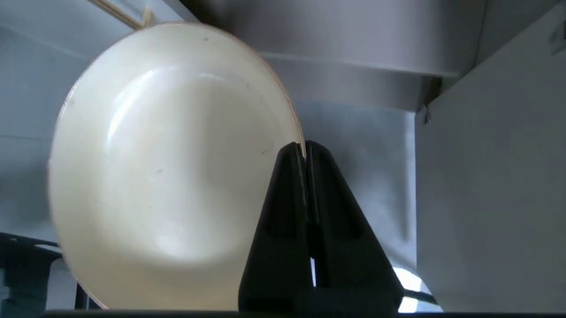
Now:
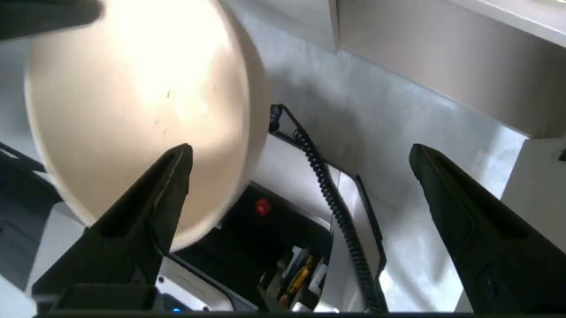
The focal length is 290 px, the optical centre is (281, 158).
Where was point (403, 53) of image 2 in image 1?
[316, 86]
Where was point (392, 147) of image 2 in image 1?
[338, 152]
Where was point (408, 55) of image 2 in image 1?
[319, 86]
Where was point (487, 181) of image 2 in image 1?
[414, 154]
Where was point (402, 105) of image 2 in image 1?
[335, 119]
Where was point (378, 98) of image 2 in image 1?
[316, 120]
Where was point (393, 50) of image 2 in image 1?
[308, 86]
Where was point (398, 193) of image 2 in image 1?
[355, 185]
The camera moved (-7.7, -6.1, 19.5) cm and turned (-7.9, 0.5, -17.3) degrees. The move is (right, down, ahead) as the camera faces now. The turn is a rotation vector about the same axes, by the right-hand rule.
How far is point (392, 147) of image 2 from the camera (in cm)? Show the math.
Same point in image 1: (338, 152)
Lens distortion: small
With the camera's turn undone = (338, 152) rotated by (7.9, -0.5, 17.3) degrees = (341, 129)
Parallax in x = 341 - 392 = -51 px
Pixels from centre = 341 - 281 = 60 px
Depth = (focal length * move right - pixels from centre * move ahead) / parallax = (290 * (-7.7) - 60 * 19.5) / (-51) = (-2233 - 1170) / (-51) = -3403 / (-51) = 66.7 cm
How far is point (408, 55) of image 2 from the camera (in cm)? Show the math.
Same point in image 1: (319, 86)
Lens distortion: small
With the camera's turn undone = (319, 86) rotated by (7.9, -0.5, 17.3) degrees = (345, 58)
Parallax in x = 345 - 408 = -63 px
Pixels from centre = 345 - 281 = 64 px
Depth = (focal length * move right - pixels from centre * move ahead) / parallax = (290 * (-7.7) - 64 * 19.5) / (-63) = (-2233 - 1248) / (-63) = -3481 / (-63) = 55.3 cm
